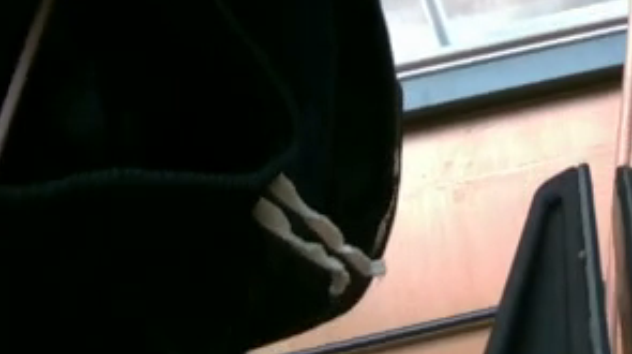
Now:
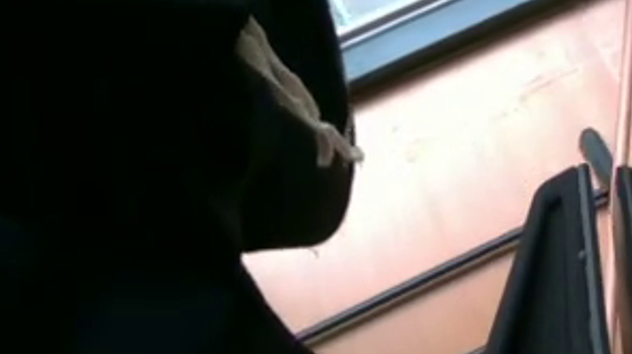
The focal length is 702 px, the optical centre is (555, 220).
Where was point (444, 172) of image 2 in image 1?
[487, 220]
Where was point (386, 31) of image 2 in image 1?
[460, 66]
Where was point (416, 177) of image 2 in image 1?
[459, 218]
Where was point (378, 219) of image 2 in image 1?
[410, 252]
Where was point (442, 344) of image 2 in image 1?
out of view
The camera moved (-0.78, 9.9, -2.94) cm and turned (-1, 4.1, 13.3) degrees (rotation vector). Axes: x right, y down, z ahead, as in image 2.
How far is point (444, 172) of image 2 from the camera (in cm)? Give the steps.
Same point in image 1: (487, 220)
Lens distortion: small
Corrected for the turn = (487, 220) rotated by (1, -4.1, -13.3) degrees = (437, 229)
Disparity in y = 229 - 172 = 57 px
Pixels from centre = 229 - 220 = 9 px
Depth = (focal length * move down - pixels from centre * move ahead) / disparity = (702 * 9.9 - 9 * (-2.94)) / 57 = (6949.8 - (-26.46)) / 57 = 6976.26 / 57 = 122.4 cm
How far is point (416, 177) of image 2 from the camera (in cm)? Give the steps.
Same point in image 1: (459, 218)
Lens distortion: small
Corrected for the turn = (459, 218) rotated by (1, -4.1, -13.3) degrees = (408, 234)
Disparity in y = 234 - 177 = 57 px
Pixels from centre = 234 - 220 = 14 px
Depth = (focal length * move down - pixels from centre * move ahead) / disparity = (702 * 9.9 - 14 * (-2.94)) / 57 = (6949.8 - (-41.16)) / 57 = 6990.96 / 57 = 122.6 cm
